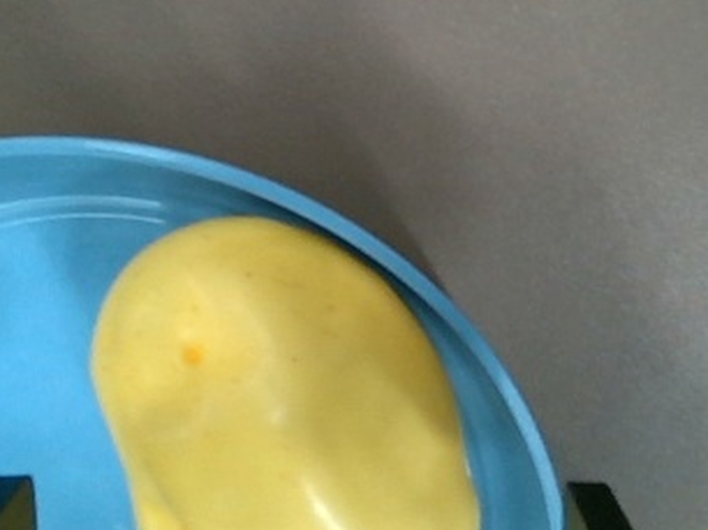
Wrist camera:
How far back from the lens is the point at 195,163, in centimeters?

approximately 17 cm

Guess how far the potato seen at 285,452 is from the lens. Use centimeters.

approximately 15 cm

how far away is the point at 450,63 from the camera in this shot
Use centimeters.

approximately 19 cm

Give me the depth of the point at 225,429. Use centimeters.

approximately 15 cm

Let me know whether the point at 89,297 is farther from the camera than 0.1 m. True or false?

true

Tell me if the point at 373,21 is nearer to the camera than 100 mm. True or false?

false

